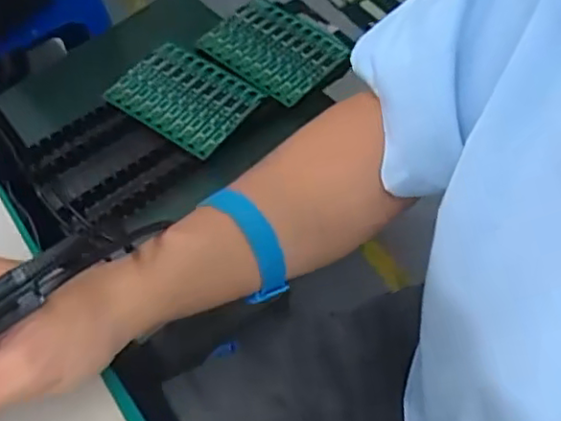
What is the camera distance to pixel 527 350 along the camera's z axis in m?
0.328

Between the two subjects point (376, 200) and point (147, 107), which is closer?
point (376, 200)

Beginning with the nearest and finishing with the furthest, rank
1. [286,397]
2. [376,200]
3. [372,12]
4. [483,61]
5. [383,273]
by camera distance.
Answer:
[483,61] < [376,200] < [286,397] < [383,273] < [372,12]

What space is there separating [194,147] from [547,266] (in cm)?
48.8

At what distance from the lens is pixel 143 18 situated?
92.9 cm

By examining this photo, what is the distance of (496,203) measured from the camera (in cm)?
31.8

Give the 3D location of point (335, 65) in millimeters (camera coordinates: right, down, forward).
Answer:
(67, -180, 795)

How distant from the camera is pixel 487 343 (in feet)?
1.142

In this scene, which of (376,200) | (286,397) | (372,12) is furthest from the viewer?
(372,12)

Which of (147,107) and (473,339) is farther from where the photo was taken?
(147,107)

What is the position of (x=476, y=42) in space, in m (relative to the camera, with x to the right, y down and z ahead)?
(0.100, -0.087, 0.335)

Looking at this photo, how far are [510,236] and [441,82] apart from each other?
95 mm

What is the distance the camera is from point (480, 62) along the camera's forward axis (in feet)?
1.109

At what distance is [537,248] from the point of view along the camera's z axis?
30.0 centimetres

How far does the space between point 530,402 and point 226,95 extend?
0.527 meters

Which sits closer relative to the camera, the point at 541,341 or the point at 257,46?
the point at 541,341

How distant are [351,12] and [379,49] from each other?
1.317 metres

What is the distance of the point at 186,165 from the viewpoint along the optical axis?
28.41 inches

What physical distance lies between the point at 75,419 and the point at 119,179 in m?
0.431

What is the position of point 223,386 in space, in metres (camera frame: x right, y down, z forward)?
(-0.049, 0.153, 0.550)

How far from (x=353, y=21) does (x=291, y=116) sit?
96.0 centimetres

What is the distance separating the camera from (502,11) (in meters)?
0.323

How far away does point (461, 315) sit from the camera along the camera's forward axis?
14.64 inches
